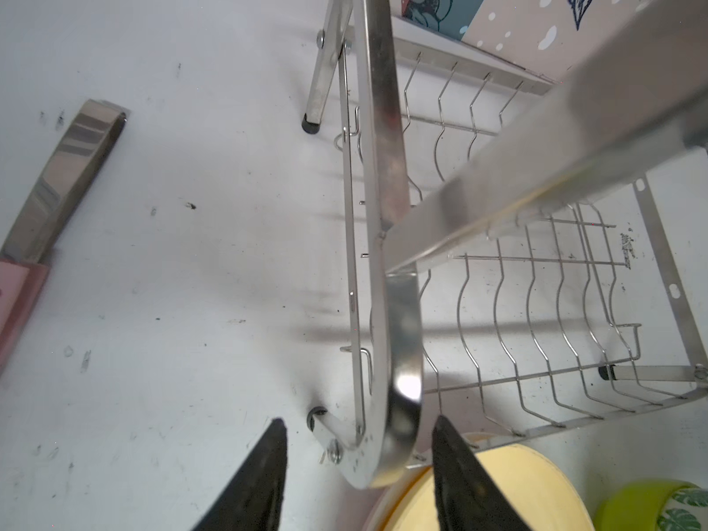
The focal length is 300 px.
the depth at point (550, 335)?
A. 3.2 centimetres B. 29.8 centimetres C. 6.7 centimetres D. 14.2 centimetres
B

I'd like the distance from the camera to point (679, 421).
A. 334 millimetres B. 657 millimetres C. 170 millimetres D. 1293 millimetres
A

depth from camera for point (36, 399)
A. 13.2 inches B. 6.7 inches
B

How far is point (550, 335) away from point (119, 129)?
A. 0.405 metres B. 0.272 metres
A

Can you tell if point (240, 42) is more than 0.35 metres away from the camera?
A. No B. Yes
A

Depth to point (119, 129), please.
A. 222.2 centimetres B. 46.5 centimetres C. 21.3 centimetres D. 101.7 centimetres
C

